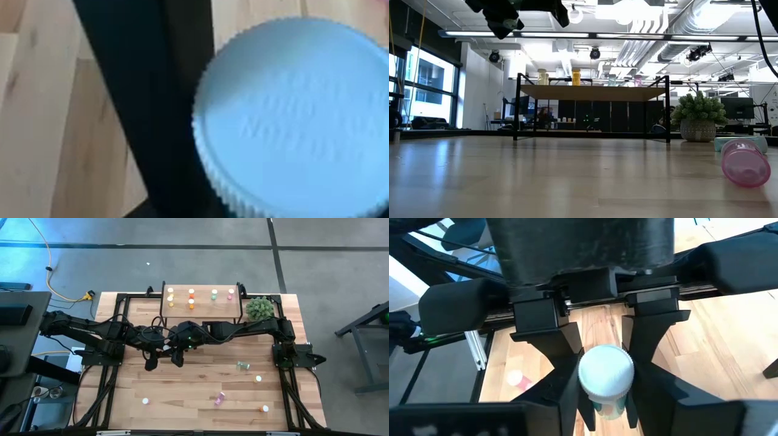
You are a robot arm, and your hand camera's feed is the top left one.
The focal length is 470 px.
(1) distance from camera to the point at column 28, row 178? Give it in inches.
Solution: 12.3 inches or so.
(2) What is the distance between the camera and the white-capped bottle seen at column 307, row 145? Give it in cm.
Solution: Depth: 6.0 centimeters.
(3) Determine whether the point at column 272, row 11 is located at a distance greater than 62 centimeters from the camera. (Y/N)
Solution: N
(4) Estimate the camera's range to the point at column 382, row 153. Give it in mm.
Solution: Approximately 58 millimeters.
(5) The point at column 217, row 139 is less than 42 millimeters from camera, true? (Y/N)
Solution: N
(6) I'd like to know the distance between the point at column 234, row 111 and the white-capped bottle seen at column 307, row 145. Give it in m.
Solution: roughly 0.011 meters
